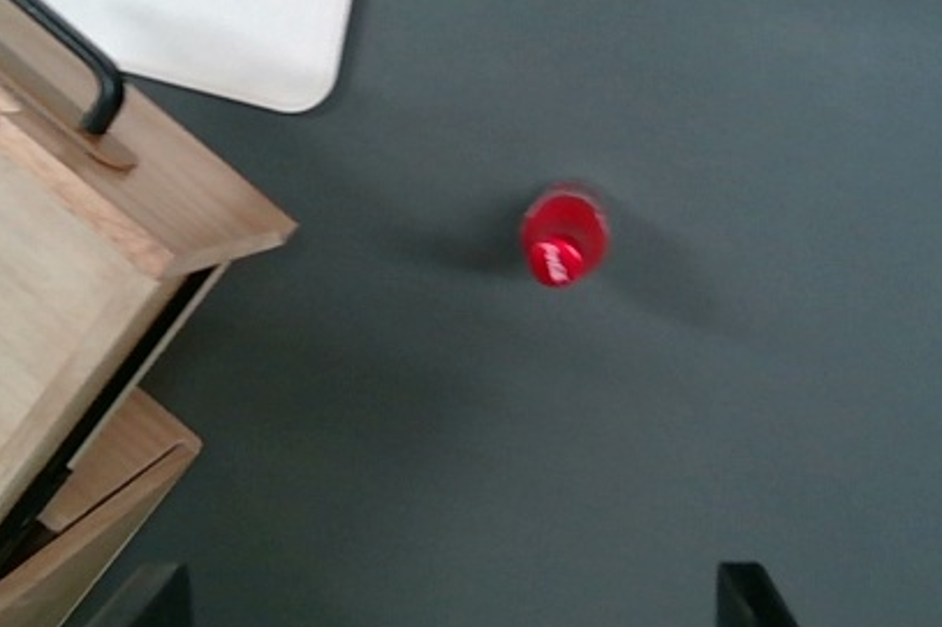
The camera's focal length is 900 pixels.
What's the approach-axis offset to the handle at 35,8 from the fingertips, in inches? Estimated 10.1 in.
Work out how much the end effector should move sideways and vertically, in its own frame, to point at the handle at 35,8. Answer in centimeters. It's 19.8 cm left and 13.9 cm up.
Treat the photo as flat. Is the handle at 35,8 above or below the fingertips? In the photo, the handle at 35,8 is above the fingertips.
